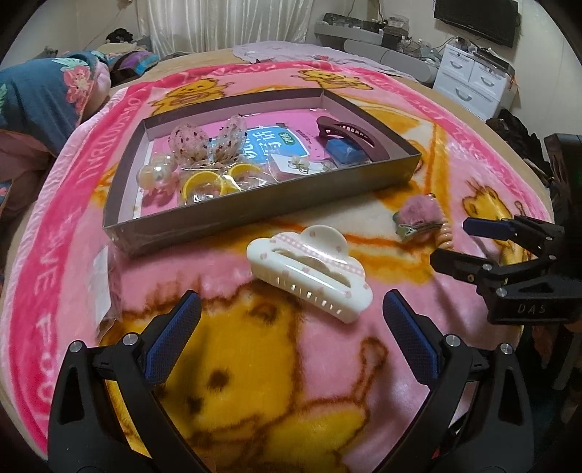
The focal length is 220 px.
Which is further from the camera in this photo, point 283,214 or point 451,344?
point 283,214

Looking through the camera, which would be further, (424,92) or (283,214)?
(424,92)

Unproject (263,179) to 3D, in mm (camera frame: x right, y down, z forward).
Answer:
(-23, -44, 184)

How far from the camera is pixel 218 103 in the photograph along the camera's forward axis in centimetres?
28.7

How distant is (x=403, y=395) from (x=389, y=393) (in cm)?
1.2

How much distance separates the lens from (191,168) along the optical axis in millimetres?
184

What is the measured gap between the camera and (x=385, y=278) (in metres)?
0.149

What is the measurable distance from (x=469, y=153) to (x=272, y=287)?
460 millimetres

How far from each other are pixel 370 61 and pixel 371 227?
46.05 inches

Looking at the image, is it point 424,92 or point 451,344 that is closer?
point 451,344

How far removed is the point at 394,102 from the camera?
427mm

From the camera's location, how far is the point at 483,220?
160 mm

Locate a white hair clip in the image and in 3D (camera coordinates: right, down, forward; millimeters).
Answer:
(309, 271), at (10, 21, 120)

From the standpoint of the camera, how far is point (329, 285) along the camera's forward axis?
0.115 metres

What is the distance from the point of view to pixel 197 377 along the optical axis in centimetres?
10.2

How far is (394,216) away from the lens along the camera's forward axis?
7.33 inches

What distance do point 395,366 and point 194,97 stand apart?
541mm

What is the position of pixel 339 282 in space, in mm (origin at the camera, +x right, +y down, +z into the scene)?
(27, 27, 117)

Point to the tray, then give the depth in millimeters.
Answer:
[254, 207], 165 millimeters

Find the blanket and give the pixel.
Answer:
(327, 382)
